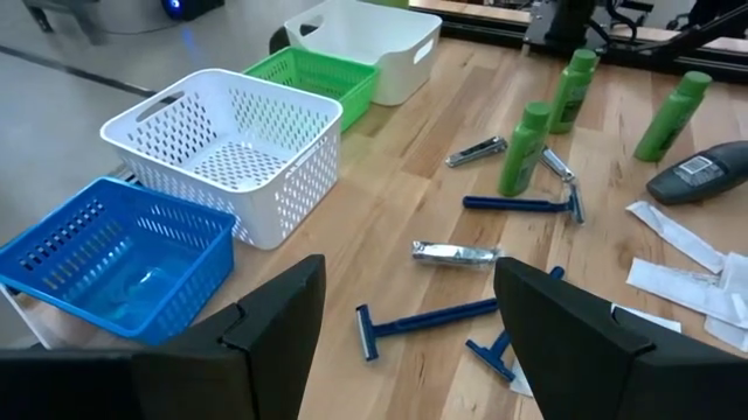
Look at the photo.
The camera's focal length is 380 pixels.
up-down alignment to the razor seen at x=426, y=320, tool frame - down by 0.123 m
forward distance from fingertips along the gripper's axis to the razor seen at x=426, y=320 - 0.152 m
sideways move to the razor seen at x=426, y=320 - right by 0.028 m
